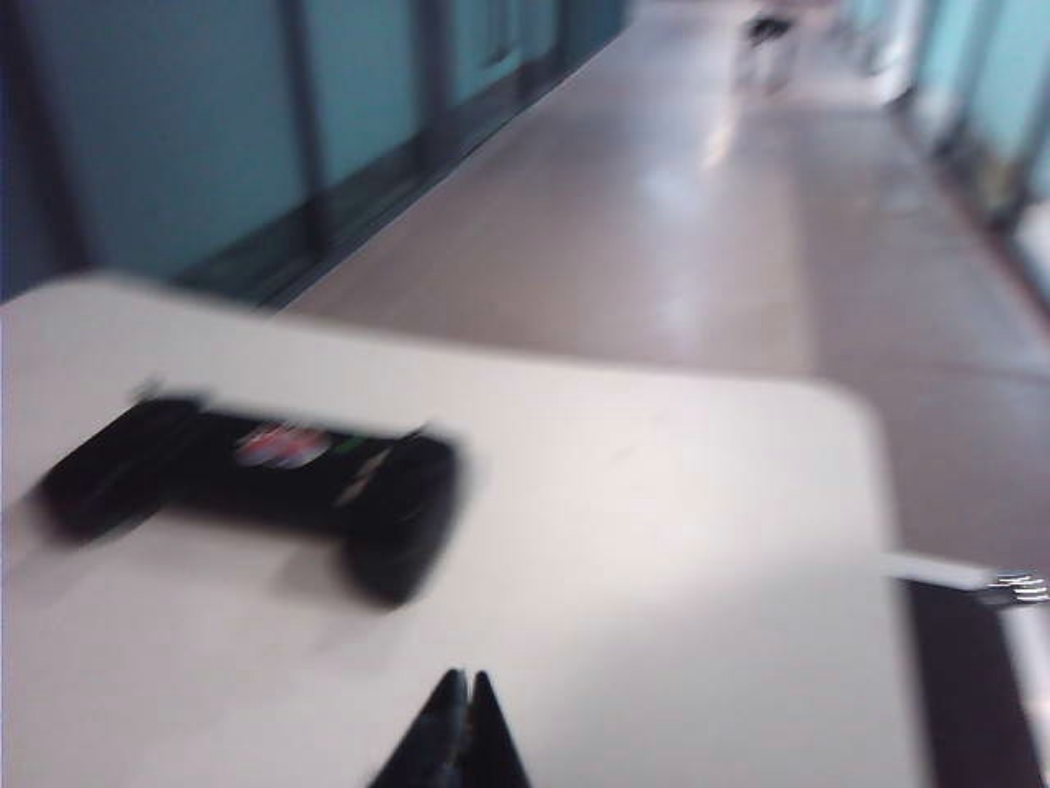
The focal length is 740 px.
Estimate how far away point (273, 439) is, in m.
0.46
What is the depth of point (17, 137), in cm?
135.6
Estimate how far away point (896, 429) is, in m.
1.82
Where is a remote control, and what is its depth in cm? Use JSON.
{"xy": [263, 483], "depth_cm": 41.7}
